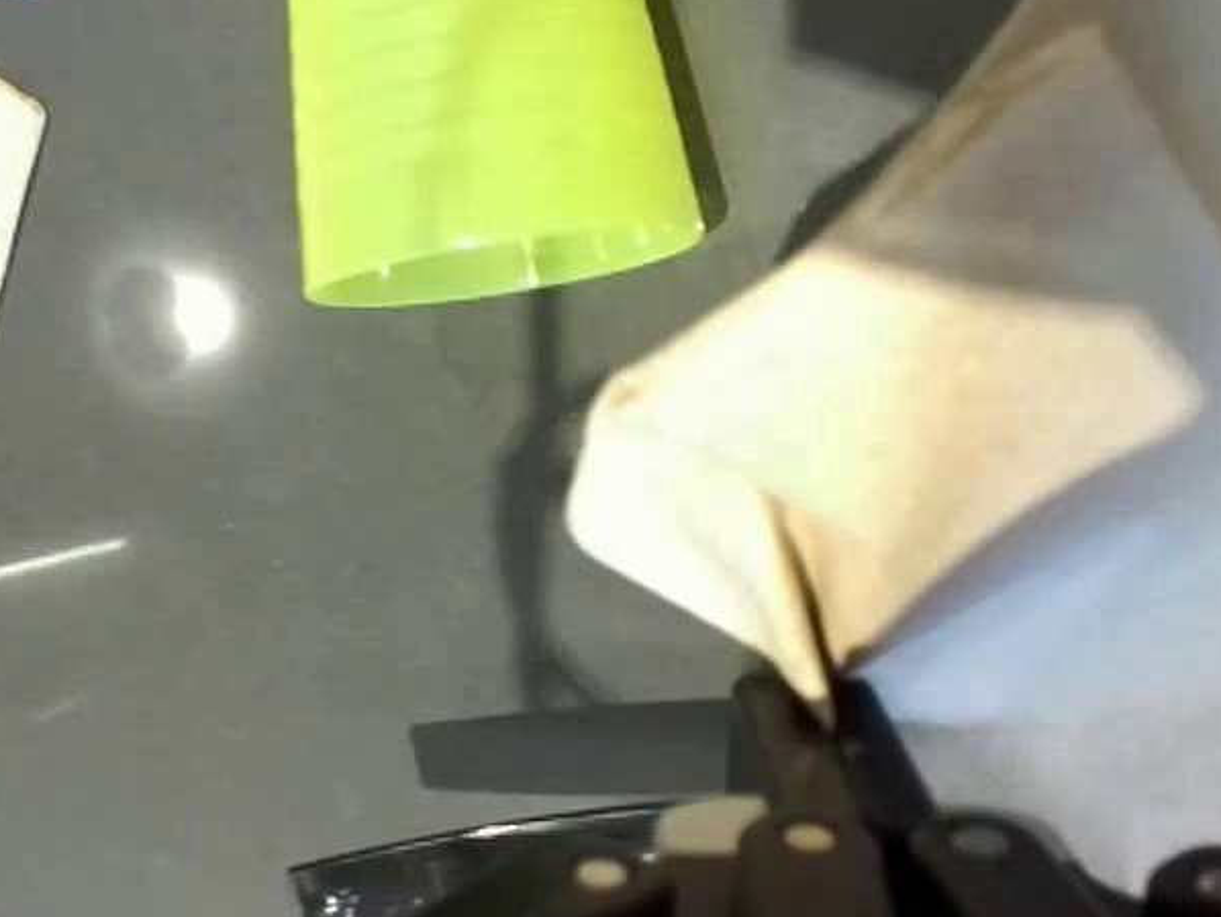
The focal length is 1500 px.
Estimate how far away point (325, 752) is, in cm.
39.5
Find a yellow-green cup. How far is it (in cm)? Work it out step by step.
Pixel: (486, 127)
Edges: (295, 101), (664, 79)
Apparent size = sqrt((664 - 295)^2 + (101 - 79)^2) = 370 px
True size ≈ 6.6 cm
Distance from the camera = focal length * true size / apparent size = 1500 * 6.6 / 370 = 26.8 cm
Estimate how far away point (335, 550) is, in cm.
37.4
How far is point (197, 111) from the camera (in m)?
0.35
